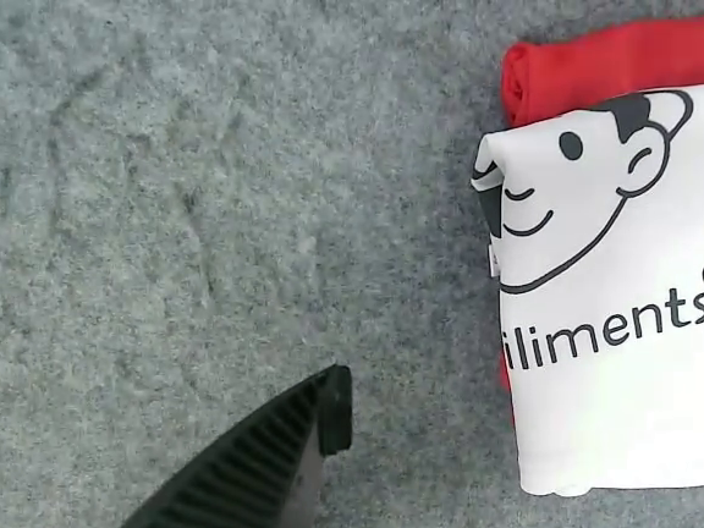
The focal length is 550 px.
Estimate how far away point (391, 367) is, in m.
0.26
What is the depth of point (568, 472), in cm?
24.4
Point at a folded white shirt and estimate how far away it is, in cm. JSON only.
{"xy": [625, 306], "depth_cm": 22.3}
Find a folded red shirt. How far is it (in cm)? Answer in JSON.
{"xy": [601, 61], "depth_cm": 22.5}
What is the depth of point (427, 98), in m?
0.24
